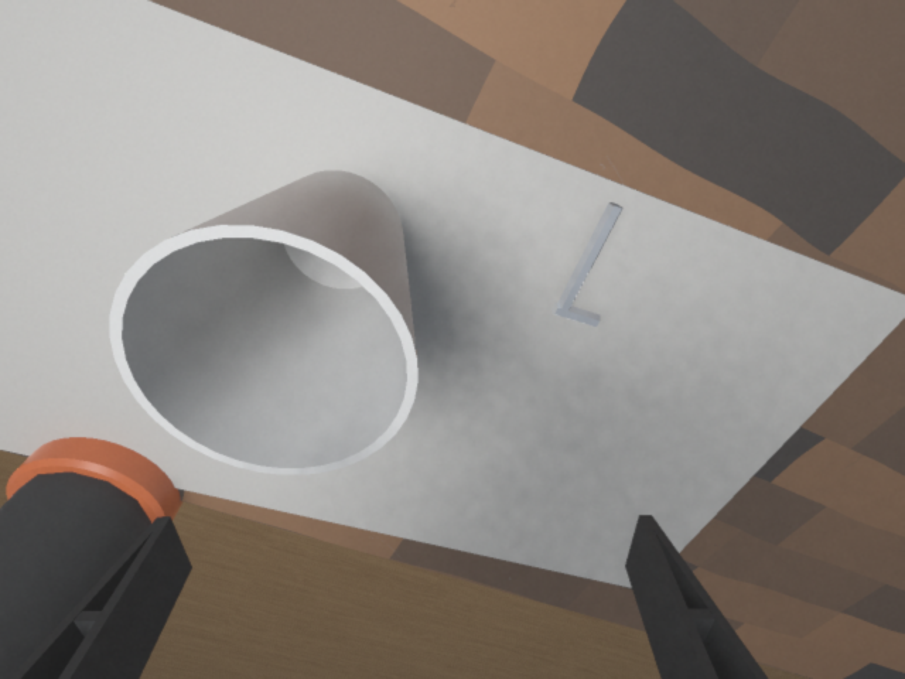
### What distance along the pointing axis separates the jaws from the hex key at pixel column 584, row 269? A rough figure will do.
15 cm

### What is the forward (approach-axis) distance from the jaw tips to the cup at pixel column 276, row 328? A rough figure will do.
11 cm

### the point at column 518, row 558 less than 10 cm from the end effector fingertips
No

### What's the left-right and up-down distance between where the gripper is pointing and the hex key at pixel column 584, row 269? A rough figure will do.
7 cm to the right, 0 cm up

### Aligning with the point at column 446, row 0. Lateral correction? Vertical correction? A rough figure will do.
1 cm to the right, 11 cm up

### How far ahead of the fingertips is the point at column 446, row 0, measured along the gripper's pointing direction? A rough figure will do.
15 cm

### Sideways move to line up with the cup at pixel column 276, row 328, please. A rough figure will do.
6 cm to the left

